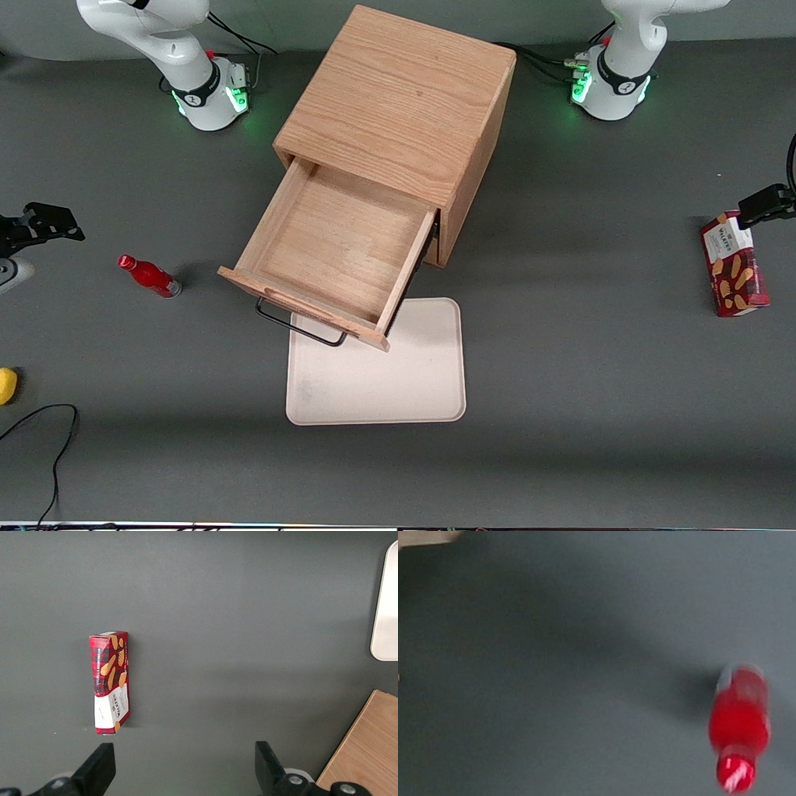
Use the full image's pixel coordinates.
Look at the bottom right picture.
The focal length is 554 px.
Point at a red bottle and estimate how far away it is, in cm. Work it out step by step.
Position in the image: (738, 728)
Endpoints: (709, 730), (770, 730)
Apparent span = 770 - 709 = 61 px
Actual span: about 5.1 cm
Depth = focal length * actual span / apparent span = 554 * 5.1 / 61 = 46.3 cm
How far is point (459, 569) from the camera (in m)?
0.57
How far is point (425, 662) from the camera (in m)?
0.61
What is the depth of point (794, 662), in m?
0.56
